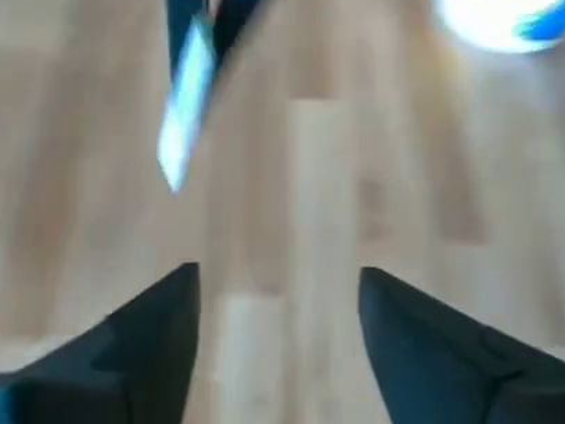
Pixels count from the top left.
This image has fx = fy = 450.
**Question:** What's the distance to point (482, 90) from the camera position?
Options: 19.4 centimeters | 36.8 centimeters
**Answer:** 36.8 centimeters

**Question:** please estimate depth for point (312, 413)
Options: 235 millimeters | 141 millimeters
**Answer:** 235 millimeters

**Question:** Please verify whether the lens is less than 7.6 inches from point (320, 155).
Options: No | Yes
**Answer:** No

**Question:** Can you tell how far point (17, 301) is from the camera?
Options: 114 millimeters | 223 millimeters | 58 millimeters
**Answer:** 223 millimeters

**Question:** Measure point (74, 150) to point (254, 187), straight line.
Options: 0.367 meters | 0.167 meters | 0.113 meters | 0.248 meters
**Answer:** 0.113 meters

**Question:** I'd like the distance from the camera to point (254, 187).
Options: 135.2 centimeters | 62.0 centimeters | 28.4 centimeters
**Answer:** 28.4 centimeters

